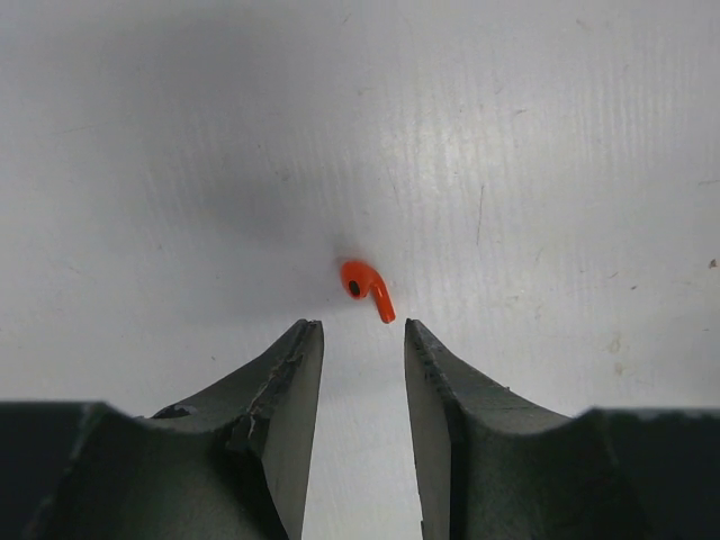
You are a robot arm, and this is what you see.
The depth of the red earbud located at column 368, row 288 is 18 cm.
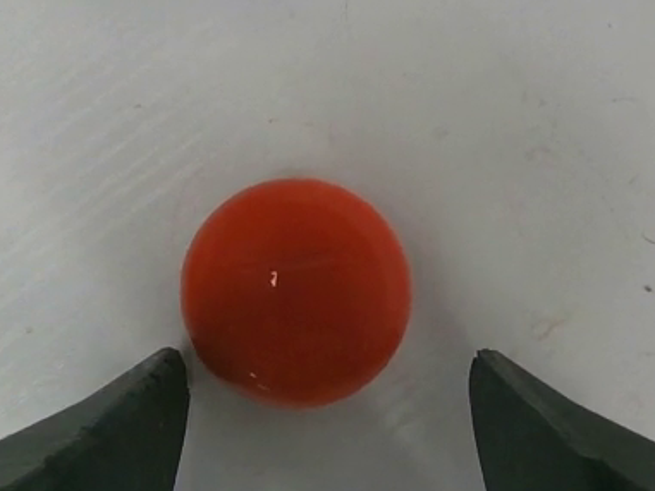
The depth of the round red puck-shaped case located at column 296, row 290 is 14 cm.
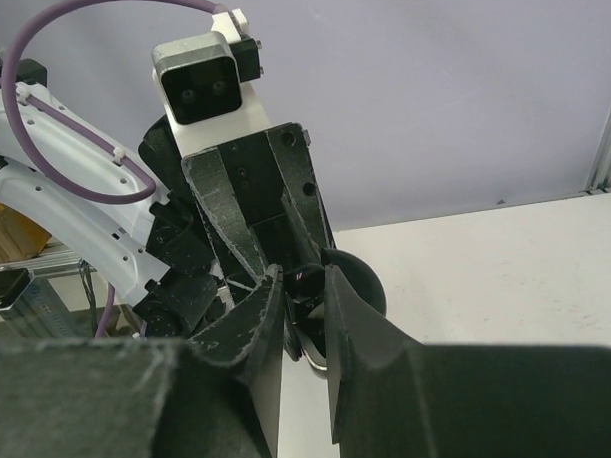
The depth of pixel column 83, row 190 is 34 cm.
